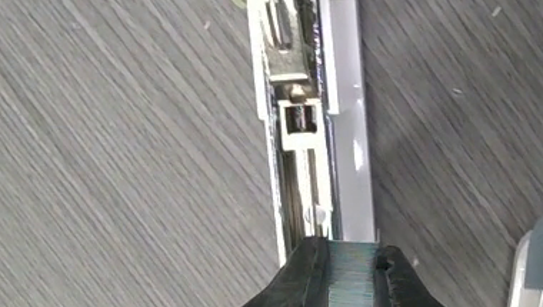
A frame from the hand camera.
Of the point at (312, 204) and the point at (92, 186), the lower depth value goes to the point at (312, 204).
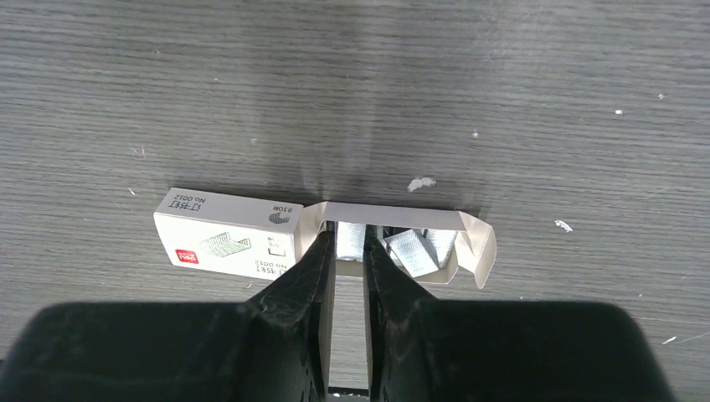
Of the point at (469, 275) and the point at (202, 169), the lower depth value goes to the point at (202, 169).
